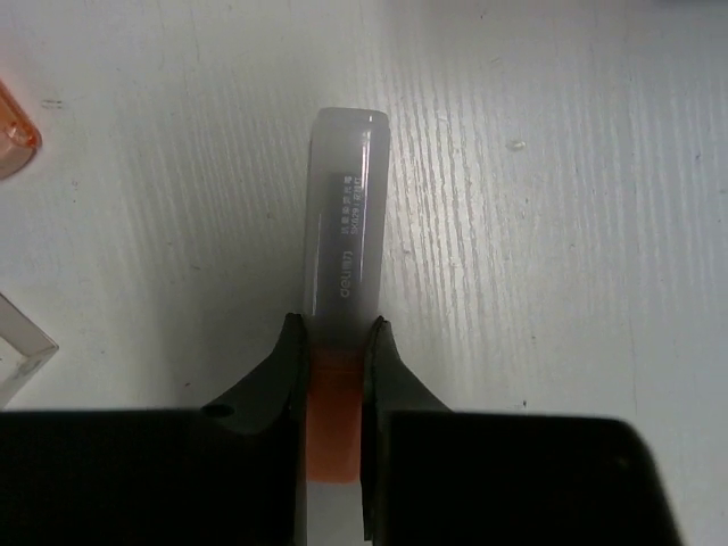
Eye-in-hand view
Q1. Depth estimate for the spot at pixel 449,329, please. A rough figure will do.
A1. 0.15 m

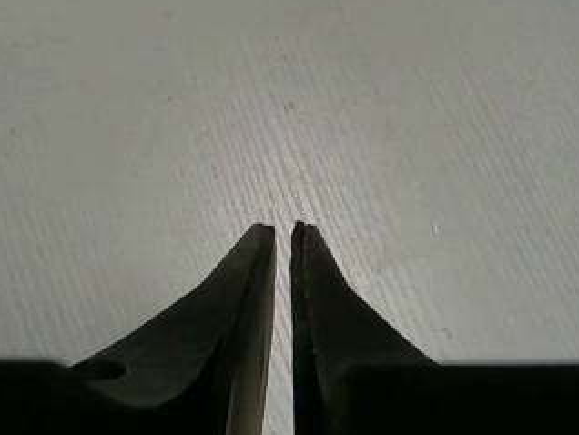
Q2. Depth estimate for the spot at pixel 150,350, please. A rough figure will do.
A2. 0.08 m

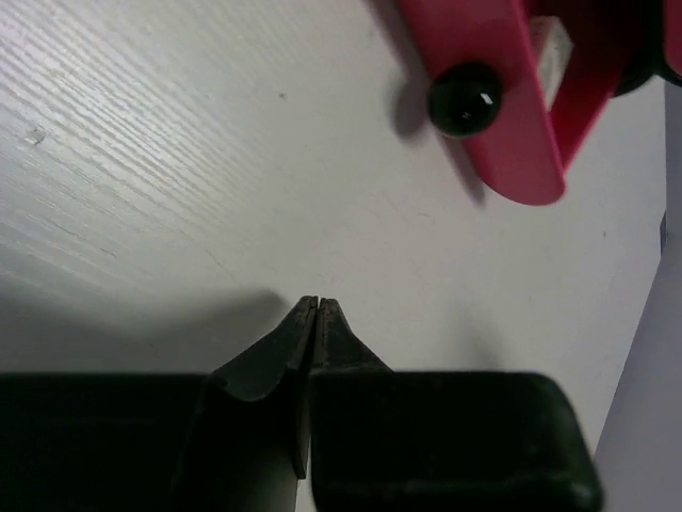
Q3. Depth estimate for the spot at pixel 229,107, please. A rough figure will do.
A3. 0.13 m

